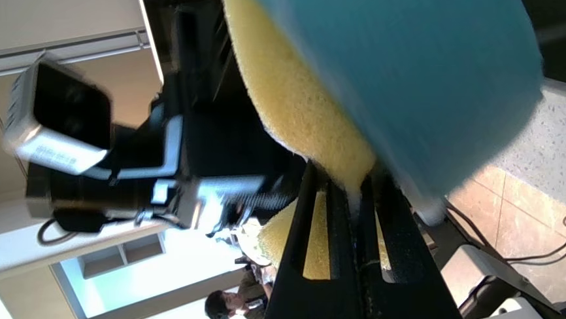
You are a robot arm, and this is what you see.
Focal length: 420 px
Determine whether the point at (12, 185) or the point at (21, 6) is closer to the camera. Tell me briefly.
The point at (21, 6), I think.
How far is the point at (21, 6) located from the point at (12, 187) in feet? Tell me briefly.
Looks like 7.6 feet.
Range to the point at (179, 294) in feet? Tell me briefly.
Close to 13.7 feet.
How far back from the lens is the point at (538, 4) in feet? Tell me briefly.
Approximately 1.4 feet.
